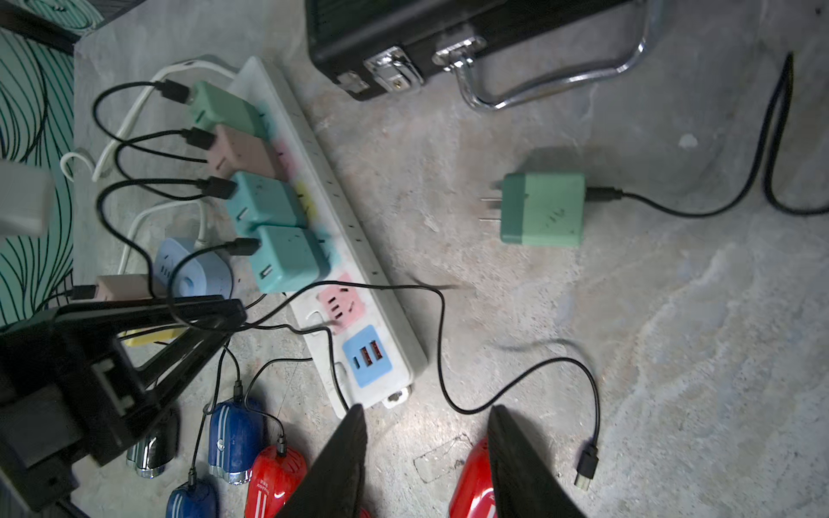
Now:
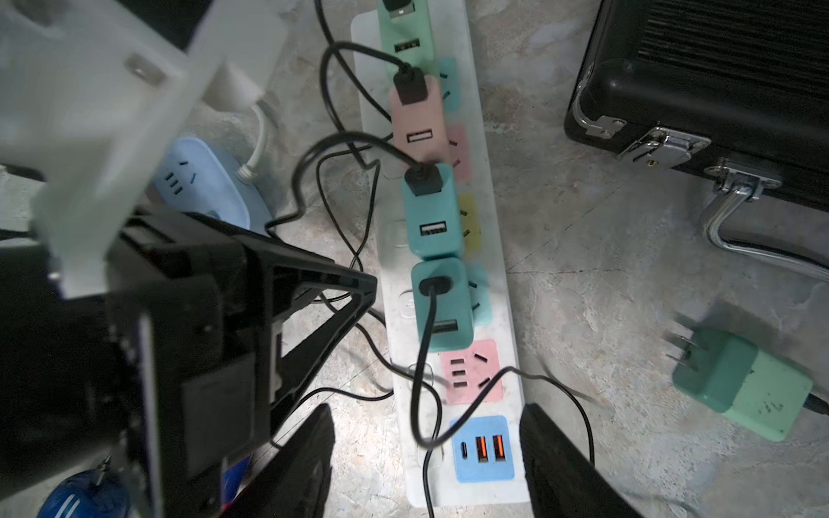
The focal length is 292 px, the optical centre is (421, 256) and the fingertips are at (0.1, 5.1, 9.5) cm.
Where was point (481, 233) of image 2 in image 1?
[314, 203]
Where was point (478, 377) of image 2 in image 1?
[347, 304]
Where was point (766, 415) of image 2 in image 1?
[554, 225]
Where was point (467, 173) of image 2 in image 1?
[295, 167]
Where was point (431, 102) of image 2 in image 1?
[220, 140]
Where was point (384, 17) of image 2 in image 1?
[186, 108]
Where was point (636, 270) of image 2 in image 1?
[447, 167]
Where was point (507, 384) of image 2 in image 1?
[364, 299]
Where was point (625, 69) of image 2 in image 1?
[313, 44]
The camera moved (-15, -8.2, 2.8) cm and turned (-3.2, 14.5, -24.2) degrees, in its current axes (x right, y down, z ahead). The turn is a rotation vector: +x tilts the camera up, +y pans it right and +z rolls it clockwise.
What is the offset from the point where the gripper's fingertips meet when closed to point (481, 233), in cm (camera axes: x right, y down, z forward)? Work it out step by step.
Match in image 1: (314, 203)
Lens distortion: small
Corrected for the turn = (314, 203) rotated by (3.2, -14.5, 24.2) degrees = (261, 117)
Disparity in x = 261 − 481 = -220 px
Pixels from centre = 261 − 421 = -160 px
Depth = (focal length × move right − pixels from centre × move ahead) ÷ disparity = (292 × (-15) − (-160) × 2.8) ÷ (-220) = (-4380 − (-448)) ÷ (-220) = -3932 ÷ (-220) = 17.9 cm
Right of the camera = (x − centre x) × depth ÷ focal length = (481 − 421) × 17.9 ÷ 292 = 3.7 cm
Down from the camera = (y − centre y) × depth ÷ focal length = (233 − 256) × 17.9 ÷ 292 = -1.4 cm
From the fingertips = (right, down, depth) − fingertips = (3.7, -1.4, 17.9) − (0.1, 5.1, 9.5) = (3.6, -6.5, 8.4) cm
Between the fingers? no
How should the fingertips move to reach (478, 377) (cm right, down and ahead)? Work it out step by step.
Match in image 1: (347, 304)
Lens distortion: small
Corrected for the turn = (347, 304) rotated by (3.2, -14.5, 24.2) degrees = (252, 238)
Disparity in x = 252 − 478 = -226 px
Pixels from centre = 252 − 421 = -169 px
Depth = (focal length × move right − pixels from centre × move ahead) ÷ disparity = (292 × (-15) − (-169) × 2.8) ÷ (-226) = (-4380 − (-473.2)) ÷ (-226) = -3906.8 ÷ (-226) = 17.3 cm
Right of the camera ≈ 3.4 cm
Down from the camera ≈ 6.8 cm
From the fingertips = (right, down, depth) − fingertips = (3.4, 6.8, 17.3) − (0.1, 5.1, 9.5) = (3.3, 1.7, 7.8) cm
Between the fingers? no
